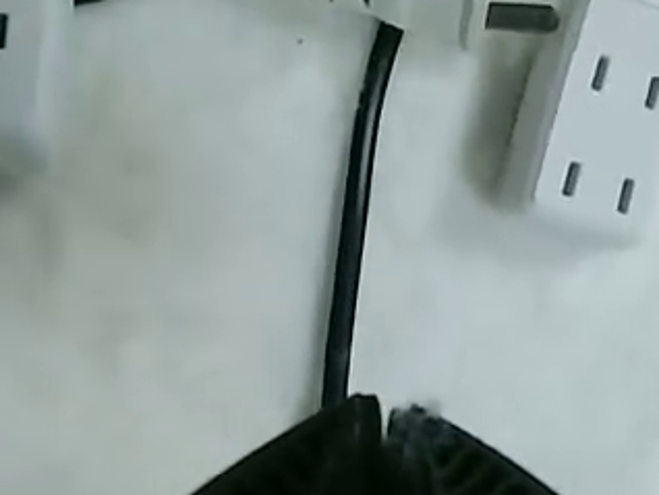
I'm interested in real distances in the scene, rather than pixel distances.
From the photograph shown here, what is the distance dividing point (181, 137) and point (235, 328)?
40 millimetres

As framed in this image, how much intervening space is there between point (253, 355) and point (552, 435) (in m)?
0.07

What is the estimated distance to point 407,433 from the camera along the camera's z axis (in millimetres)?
127

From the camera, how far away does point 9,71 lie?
166 mm

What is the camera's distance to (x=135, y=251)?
0.20m

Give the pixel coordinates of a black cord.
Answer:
[351,226]

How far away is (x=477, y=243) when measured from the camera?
0.20 m

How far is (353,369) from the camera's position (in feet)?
0.65

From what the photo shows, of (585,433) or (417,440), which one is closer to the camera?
(417,440)

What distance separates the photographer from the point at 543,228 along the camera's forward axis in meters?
0.20

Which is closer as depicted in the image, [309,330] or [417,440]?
[417,440]

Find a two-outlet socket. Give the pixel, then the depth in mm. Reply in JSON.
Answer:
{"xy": [597, 114], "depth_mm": 181}

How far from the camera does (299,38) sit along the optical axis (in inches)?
7.84

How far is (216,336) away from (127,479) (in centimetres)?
3.4

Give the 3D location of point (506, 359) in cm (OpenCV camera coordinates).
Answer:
(3.8, 2.4, 20.0)

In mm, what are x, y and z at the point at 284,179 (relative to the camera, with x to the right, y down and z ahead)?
(-9, -14, 198)

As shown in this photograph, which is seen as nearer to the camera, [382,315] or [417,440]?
[417,440]

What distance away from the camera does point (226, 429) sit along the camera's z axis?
0.20 meters

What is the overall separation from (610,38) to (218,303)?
0.10m
